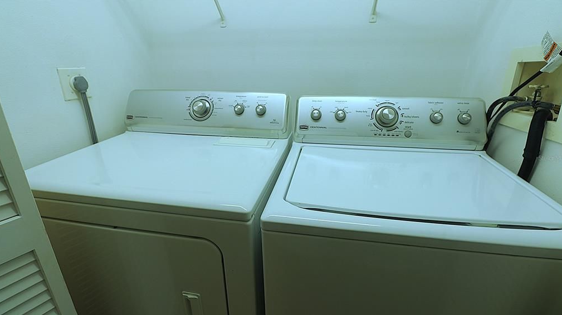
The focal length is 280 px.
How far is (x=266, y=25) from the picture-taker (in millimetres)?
1327

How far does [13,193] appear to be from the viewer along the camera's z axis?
1.83 feet

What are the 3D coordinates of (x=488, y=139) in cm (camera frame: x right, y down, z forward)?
(77, -7, 105)

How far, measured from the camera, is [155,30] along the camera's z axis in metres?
1.45

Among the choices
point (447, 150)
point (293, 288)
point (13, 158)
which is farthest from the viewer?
point (447, 150)

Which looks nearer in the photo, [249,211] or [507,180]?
[249,211]

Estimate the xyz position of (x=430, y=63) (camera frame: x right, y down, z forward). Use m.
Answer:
(0.67, -0.43, 1.27)

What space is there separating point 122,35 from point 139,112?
1.29 ft

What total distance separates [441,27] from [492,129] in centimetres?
50

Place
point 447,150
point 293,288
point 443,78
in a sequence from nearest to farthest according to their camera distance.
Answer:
point 293,288
point 447,150
point 443,78

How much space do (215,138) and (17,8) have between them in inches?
29.4

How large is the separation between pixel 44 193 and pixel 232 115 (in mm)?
660

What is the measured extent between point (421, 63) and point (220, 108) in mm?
922

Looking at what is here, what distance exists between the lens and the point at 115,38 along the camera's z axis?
4.28 ft

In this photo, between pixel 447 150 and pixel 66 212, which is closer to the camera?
pixel 66 212

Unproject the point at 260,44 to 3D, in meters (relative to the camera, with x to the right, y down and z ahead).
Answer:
(-0.10, -0.55, 1.37)

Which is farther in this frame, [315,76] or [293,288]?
[315,76]

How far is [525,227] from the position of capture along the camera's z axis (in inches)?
23.3

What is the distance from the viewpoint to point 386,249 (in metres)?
0.61

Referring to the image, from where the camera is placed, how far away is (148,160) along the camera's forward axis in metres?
0.95

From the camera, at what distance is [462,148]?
104 centimetres

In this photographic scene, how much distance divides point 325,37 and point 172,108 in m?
0.77

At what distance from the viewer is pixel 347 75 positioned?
1.34m
